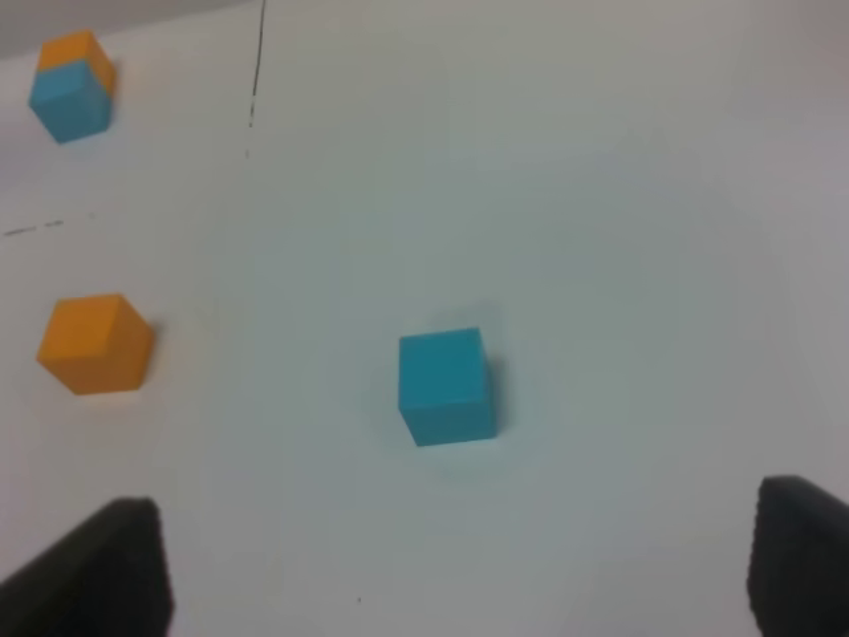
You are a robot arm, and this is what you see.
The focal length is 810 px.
width of the cyan cube at <447, 385>: 1.6 inches
farther from camera (the orange cube at <93, 345> vs the cyan cube at <447, 385>): The orange cube
line length the orange cube at <93, 345> to the cyan cube at <447, 385>: 7.7 inches
